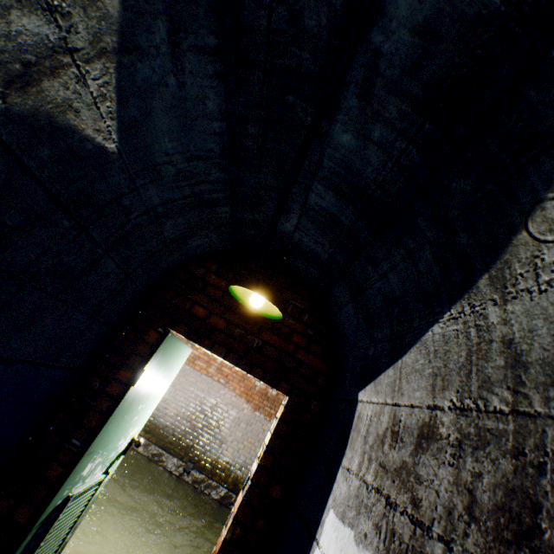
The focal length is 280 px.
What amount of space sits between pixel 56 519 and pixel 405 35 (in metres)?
3.24

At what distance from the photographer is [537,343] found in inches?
27.7

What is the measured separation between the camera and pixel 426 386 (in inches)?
42.0

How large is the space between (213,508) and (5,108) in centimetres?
674

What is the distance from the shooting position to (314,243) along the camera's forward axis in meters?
1.95

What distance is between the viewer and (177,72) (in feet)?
3.43

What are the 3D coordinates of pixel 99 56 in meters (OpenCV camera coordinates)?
(-0.58, -0.72, 0.90)

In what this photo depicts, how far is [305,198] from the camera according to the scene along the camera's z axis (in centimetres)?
164

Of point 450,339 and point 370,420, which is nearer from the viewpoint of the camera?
point 450,339

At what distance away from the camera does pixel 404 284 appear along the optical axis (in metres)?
1.32

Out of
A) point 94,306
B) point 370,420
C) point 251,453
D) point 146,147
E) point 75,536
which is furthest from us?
point 251,453

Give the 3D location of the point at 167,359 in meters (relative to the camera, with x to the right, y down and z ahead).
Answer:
(-1.00, 0.75, 2.52)

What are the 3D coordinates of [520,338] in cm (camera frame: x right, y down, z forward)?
(66, 17, 75)

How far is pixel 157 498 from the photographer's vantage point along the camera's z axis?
5008mm

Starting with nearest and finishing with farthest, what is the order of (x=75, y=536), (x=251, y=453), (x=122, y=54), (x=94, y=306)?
1. (x=122, y=54)
2. (x=94, y=306)
3. (x=75, y=536)
4. (x=251, y=453)

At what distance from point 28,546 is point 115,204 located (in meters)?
2.26

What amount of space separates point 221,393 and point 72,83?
21.2 feet

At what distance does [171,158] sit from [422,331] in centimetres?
142

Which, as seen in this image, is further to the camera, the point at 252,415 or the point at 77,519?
the point at 252,415

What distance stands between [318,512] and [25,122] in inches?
81.3

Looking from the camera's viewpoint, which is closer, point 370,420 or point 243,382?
point 370,420

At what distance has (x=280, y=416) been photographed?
201 centimetres

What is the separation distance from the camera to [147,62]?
980 millimetres
